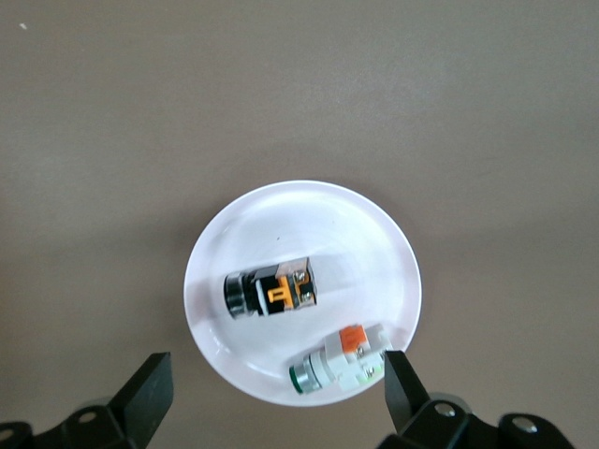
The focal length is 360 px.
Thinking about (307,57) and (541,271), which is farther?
(541,271)

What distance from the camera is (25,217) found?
0.960 feet

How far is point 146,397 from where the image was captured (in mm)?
125

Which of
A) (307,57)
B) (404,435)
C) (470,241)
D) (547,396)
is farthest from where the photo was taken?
(547,396)

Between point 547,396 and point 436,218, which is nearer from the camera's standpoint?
point 436,218

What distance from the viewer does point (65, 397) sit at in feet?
1.048

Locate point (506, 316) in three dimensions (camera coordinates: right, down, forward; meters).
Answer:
(0.172, 0.076, 0.300)

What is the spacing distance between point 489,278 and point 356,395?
0.151m

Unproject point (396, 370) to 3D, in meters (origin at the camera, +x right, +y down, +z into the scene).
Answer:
(0.034, 0.052, 0.129)

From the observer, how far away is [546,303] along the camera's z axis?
298 millimetres

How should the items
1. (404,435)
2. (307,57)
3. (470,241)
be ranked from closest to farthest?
(404,435), (307,57), (470,241)

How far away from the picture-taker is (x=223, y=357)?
297 mm

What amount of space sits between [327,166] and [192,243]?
0.411 feet

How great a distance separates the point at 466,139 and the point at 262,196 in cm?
16.3

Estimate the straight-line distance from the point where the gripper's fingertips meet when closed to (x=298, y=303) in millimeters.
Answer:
97

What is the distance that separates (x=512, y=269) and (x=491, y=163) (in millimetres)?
89

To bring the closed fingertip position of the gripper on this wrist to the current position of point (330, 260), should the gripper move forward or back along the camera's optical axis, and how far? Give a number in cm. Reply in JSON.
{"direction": "forward", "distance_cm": 12.8}

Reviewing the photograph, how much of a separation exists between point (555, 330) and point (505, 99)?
0.195m

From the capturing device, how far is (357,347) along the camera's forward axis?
0.895 feet

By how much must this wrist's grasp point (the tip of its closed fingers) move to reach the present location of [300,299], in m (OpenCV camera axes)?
(0.010, -0.007, 0.098)

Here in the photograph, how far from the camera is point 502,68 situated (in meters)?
0.267

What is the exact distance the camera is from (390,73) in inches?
10.61

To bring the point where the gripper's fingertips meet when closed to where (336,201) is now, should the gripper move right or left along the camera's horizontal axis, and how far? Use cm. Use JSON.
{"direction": "right", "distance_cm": 3.8}

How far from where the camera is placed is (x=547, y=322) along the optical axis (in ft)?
0.986

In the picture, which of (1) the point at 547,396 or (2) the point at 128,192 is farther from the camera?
(1) the point at 547,396

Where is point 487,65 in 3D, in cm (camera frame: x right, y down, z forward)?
(13.8, -11.9, 26.7)

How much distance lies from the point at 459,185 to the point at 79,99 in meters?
0.302
